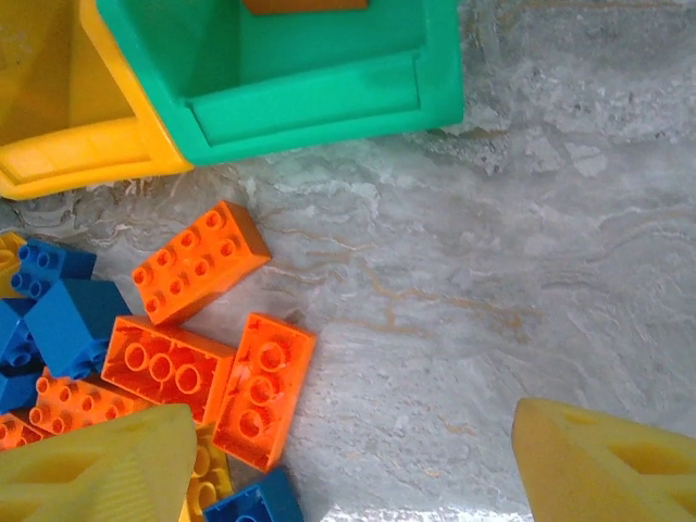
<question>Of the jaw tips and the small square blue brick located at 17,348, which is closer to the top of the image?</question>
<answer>The small square blue brick located at 17,348.</answer>
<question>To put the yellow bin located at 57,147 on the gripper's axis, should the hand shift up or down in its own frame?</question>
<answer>Up.</answer>
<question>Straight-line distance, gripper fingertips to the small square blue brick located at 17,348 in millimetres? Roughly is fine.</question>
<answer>218 mm.</answer>
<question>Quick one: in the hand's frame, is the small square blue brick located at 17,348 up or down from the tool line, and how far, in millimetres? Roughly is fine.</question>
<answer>64 mm down.</answer>
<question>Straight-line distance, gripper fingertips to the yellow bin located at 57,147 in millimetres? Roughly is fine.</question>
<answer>199 mm.</answer>
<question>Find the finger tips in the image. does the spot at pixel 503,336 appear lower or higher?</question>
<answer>Higher.</answer>
